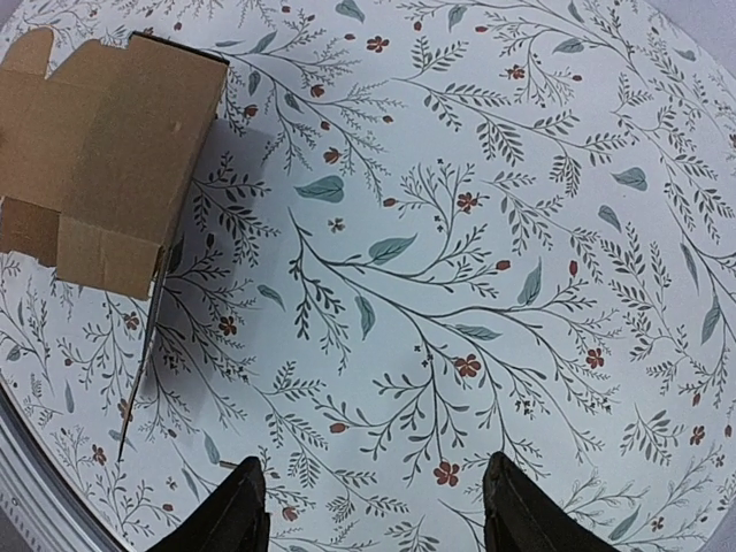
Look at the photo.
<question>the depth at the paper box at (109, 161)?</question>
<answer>16.0 centimetres</answer>
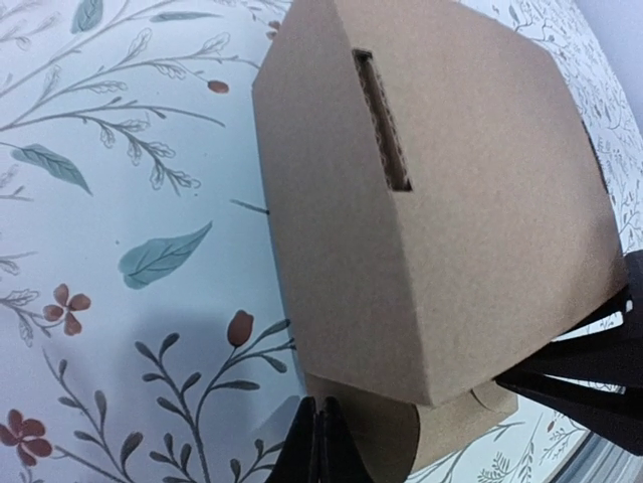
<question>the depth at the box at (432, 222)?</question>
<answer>5.9 centimetres</answer>
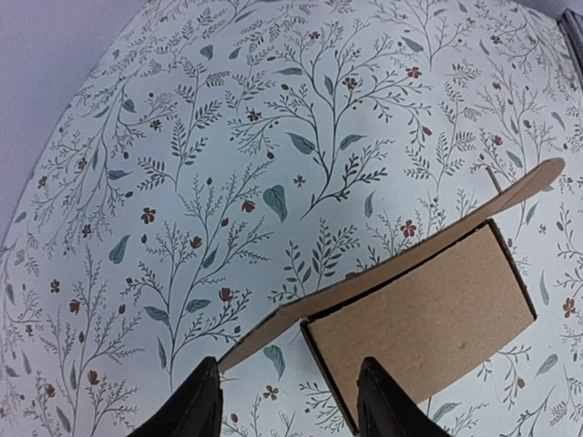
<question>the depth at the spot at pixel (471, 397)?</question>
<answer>19.2 centimetres</answer>
